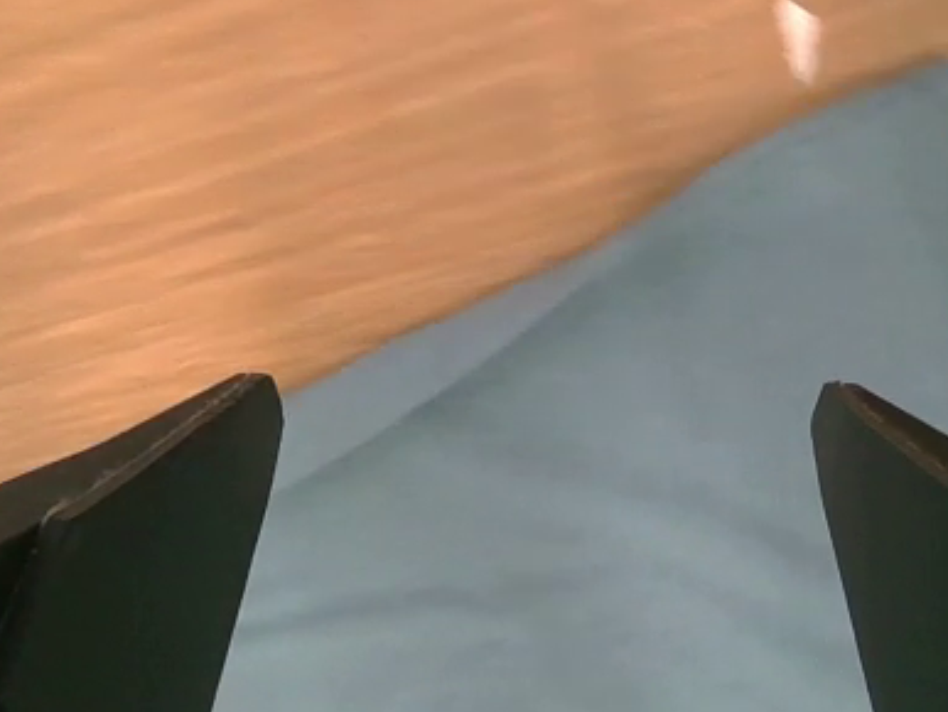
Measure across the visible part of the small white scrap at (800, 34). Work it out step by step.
True size ≈ 2.9 cm
Edge pixels: (794, 4), (812, 83)
Apparent size = sqrt((812 - 794)^2 + (83 - 4)^2) = 81 px
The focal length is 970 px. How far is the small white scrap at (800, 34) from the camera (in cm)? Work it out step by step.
Depth = focal length * true size / apparent size = 970 * 2.9 / 81 = 34.7 cm
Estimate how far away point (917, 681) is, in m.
0.11
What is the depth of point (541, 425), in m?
0.35
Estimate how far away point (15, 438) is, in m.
0.41
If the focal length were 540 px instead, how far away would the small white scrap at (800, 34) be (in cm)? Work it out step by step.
Depth = focal length * true size / apparent size = 540 * 2.9 / 81 = 19.3 cm
